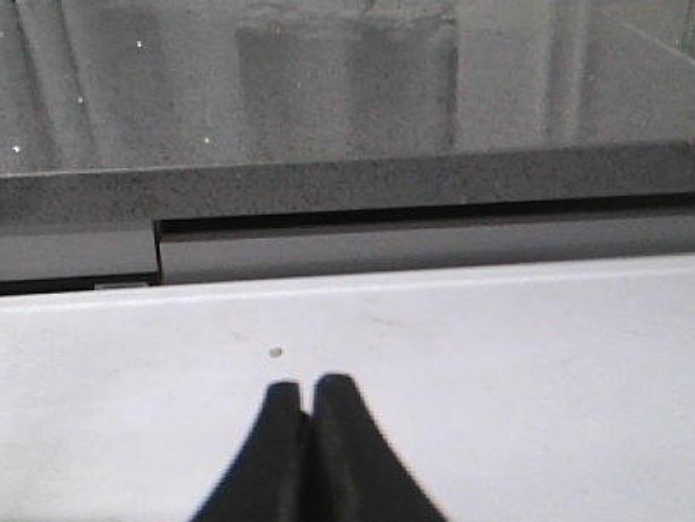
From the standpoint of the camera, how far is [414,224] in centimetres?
62.2

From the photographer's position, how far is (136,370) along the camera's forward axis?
52.1cm

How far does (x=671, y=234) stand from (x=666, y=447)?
0.22m

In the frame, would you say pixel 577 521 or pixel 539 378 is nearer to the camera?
pixel 577 521

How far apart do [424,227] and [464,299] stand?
0.07 metres

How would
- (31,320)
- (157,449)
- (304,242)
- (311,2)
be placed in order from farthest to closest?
(311,2) → (304,242) → (31,320) → (157,449)

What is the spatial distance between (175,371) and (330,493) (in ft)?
1.46

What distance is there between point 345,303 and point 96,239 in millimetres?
182

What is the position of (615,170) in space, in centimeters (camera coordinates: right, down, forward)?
(18.1, -6.2, 58.2)

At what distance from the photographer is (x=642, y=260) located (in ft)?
2.06

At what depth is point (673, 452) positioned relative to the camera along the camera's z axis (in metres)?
0.45

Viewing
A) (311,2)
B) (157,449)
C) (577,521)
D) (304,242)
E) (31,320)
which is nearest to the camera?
(577,521)

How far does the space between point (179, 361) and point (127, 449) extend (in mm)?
79

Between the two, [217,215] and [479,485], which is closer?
[479,485]

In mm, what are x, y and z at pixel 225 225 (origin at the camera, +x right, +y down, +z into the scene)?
(-89, -26, 613)

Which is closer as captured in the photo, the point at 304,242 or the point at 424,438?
the point at 424,438

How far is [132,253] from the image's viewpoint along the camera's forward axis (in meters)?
0.60

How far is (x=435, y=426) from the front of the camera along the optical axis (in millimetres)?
473

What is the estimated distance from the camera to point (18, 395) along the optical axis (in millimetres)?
501

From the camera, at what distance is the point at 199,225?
610mm

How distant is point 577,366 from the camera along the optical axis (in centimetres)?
51.8

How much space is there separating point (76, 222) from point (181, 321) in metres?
0.10

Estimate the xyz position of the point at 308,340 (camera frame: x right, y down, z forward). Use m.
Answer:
(-0.025, 0.051, 0.546)
